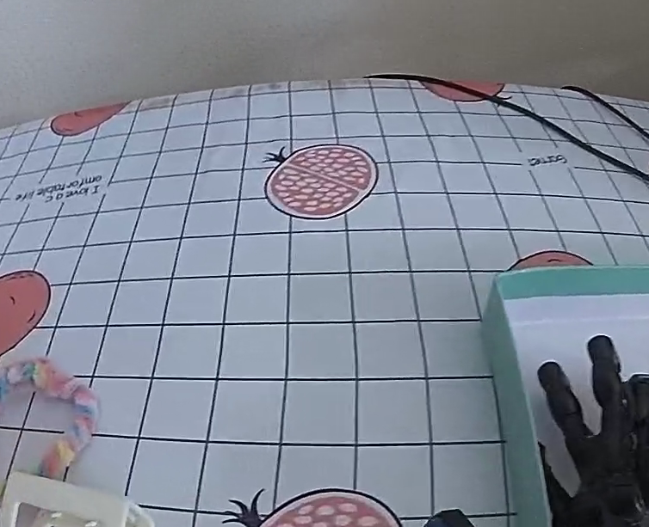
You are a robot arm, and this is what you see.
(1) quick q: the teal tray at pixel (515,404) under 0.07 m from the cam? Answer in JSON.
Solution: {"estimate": false}
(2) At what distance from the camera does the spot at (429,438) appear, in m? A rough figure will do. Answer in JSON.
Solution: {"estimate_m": 0.19}
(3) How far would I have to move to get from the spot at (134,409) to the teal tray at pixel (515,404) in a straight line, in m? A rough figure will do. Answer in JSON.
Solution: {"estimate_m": 0.15}
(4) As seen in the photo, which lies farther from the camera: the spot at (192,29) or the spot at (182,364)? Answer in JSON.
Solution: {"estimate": "spot at (192,29)"}
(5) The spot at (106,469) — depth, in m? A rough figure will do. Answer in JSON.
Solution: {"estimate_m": 0.19}
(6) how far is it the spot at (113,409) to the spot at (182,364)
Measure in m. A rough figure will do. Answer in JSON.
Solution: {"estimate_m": 0.04}
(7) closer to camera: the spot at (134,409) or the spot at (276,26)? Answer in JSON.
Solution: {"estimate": "spot at (134,409)"}
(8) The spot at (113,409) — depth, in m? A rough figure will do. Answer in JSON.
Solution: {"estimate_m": 0.21}
